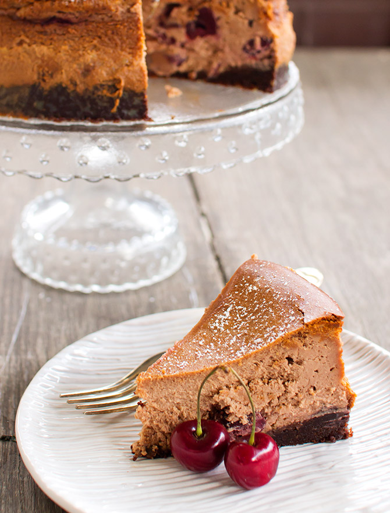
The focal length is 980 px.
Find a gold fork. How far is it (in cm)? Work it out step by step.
Location: (127, 383)
Endpoints: (78, 409), (320, 271)
Span in the image = sqrt((320 - 78)**2 + (409 - 271)**2) = 279 px
Real span ~ 13.6 cm
Depth = focal length * real span / span in the image = 980 * 13.6 / 279 = 47.8 cm
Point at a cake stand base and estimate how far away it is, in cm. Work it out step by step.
Location: (98, 239)
Endpoints: (13, 239), (181, 240)
Span in the image = sqrt((181 - 13)**2 + (240 - 239)**2) = 168 px
Real span ~ 11.2 cm
Depth = focal length * real span / span in the image = 980 * 11.2 / 168 = 65.3 cm
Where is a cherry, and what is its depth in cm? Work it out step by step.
Location: (199, 440)
Endpoints: (196, 471), (215, 368)
Span in the image = sqrt((215 - 196)**2 + (471 - 368)**2) = 105 px
Real span ~ 4.6 cm
Depth = focal length * real span / span in the image = 980 * 4.6 / 105 = 42.9 cm
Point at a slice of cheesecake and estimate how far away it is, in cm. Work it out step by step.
Location: (263, 357)
Endpoints: (135, 414), (340, 329)
Span in the image = sqrt((340 - 135)**2 + (414 - 329)**2) = 222 px
Real span ~ 10.3 cm
Depth = focal length * real span / span in the image = 980 * 10.3 / 222 = 45.5 cm
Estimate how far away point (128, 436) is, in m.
0.459
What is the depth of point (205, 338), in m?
0.458
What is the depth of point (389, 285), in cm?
63.1
